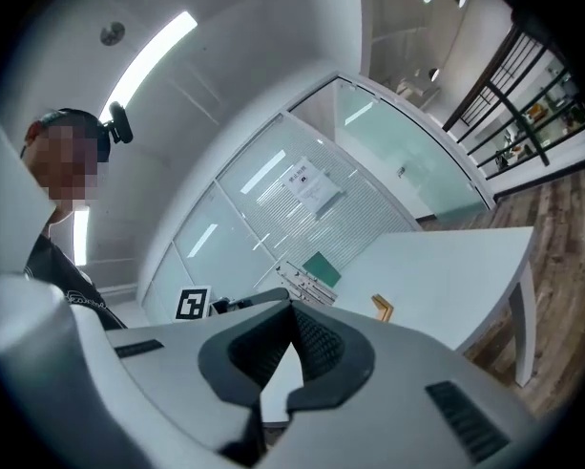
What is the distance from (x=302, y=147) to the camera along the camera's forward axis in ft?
4.236

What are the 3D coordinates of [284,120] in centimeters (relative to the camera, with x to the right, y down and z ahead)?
(-9.0, -126.8, 135.9)

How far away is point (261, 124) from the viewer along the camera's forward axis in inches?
56.89

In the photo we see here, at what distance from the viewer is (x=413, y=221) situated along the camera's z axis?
3.266 feet

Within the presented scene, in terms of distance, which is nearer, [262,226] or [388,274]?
[388,274]

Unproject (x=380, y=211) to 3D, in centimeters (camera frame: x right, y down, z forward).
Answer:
(73.9, -19.1, 109.3)

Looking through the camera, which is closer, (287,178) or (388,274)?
(388,274)

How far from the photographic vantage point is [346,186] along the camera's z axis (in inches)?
46.23

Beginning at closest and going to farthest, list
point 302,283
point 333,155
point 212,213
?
point 302,283 < point 333,155 < point 212,213

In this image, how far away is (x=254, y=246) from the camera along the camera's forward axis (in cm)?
140.2

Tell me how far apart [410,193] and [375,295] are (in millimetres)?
2330

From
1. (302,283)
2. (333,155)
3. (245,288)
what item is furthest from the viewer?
(245,288)

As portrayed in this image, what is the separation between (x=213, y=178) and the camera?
1.556m

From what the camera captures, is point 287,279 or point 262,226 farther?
point 262,226

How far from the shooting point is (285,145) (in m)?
1.342

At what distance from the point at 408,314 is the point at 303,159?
1365 mm

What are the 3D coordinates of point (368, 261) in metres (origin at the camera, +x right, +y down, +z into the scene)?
(0.462, 0.164, 0.806)

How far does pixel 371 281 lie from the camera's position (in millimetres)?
565

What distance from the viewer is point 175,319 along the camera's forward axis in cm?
17.4

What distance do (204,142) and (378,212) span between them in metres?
2.336

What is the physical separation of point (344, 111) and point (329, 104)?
9.56 inches

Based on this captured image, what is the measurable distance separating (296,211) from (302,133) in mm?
834

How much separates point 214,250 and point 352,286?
1.480 metres
